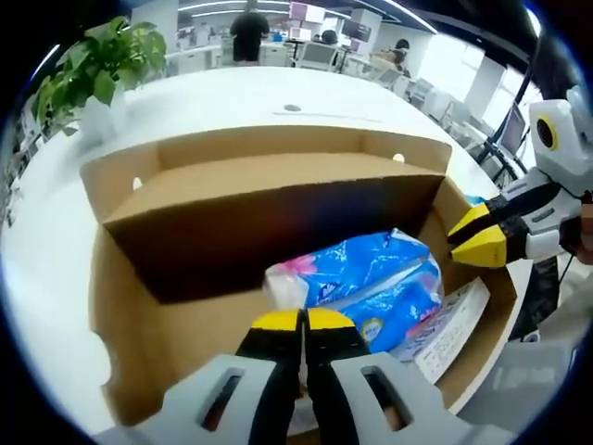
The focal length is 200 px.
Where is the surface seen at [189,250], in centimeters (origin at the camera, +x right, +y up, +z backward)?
(-7.5, -2.0, -11.2)

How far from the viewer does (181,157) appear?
19.3 centimetres

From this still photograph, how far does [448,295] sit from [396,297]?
3.41 inches

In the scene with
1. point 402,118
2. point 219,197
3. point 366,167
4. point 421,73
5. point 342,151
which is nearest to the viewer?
point 219,197

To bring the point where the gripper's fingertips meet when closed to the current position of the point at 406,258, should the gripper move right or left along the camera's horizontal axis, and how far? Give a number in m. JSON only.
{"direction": "right", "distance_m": 0.086}

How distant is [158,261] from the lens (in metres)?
0.107

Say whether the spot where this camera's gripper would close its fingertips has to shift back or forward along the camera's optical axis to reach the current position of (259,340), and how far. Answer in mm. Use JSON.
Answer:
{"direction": "back", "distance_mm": 56}

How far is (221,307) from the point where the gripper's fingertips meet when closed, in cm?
6.8

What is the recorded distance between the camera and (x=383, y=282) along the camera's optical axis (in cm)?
13.1

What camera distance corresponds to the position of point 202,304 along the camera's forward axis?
13.4 centimetres

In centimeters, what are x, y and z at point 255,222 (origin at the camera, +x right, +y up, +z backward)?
(-3.0, -0.1, -11.8)

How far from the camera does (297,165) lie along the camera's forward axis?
163mm

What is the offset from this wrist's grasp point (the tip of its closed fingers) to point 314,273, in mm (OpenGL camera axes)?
(10, 14, -7)

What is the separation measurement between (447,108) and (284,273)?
16.628ft

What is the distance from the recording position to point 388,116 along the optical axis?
1.607ft

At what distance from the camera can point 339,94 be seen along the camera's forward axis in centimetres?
52.6

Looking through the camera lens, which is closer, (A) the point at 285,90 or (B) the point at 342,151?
(B) the point at 342,151

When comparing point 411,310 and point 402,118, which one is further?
point 402,118

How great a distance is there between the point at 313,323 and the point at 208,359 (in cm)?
10.1

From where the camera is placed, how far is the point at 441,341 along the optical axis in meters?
0.087

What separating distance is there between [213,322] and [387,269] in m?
0.142

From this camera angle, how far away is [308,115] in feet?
1.207

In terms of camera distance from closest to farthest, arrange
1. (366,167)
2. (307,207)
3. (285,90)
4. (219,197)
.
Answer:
1. (219,197)
2. (307,207)
3. (366,167)
4. (285,90)

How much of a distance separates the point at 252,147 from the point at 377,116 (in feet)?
1.349

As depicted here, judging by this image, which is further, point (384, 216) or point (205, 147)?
point (205, 147)

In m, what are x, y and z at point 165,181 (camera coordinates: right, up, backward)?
(-0.120, 0.034, -0.137)

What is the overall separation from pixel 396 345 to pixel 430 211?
0.144m
